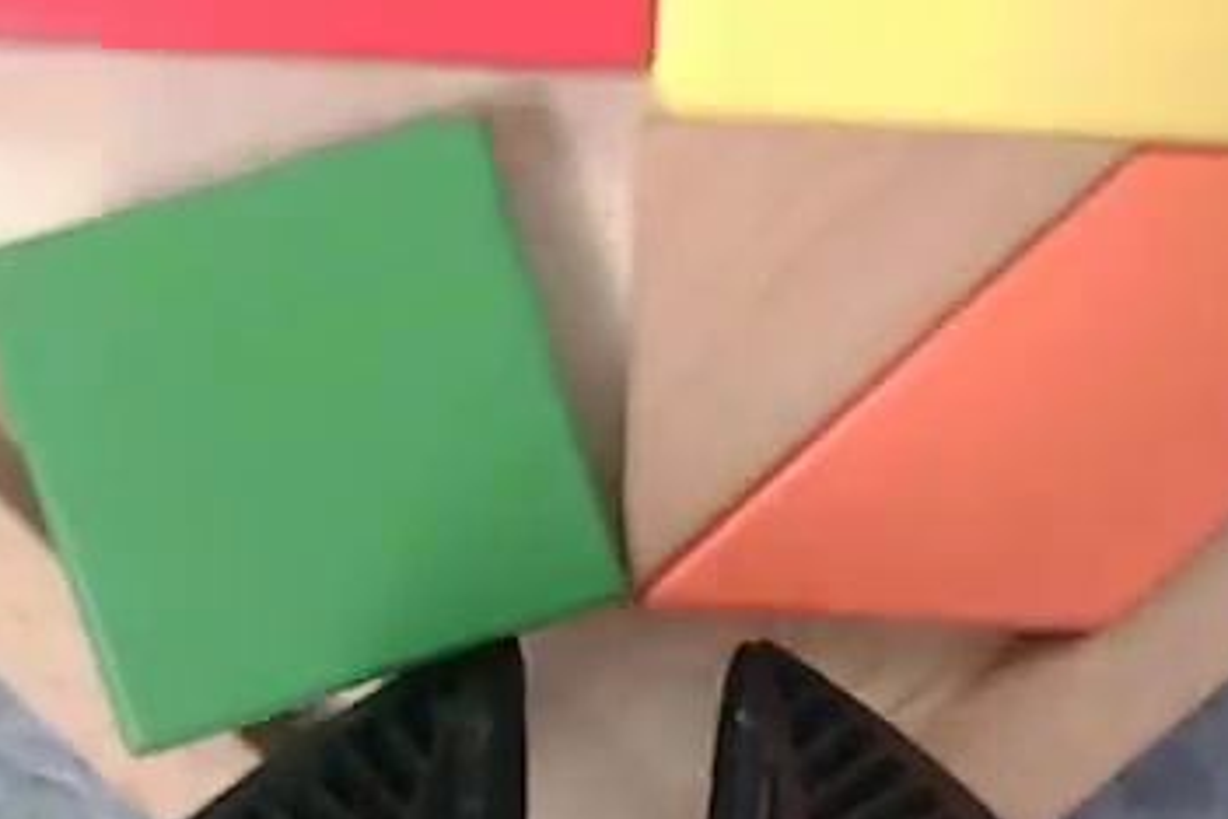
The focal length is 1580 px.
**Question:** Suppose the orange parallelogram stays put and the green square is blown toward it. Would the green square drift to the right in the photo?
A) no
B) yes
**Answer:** B) yes

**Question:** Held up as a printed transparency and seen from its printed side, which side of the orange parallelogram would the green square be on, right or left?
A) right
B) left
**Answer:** B) left

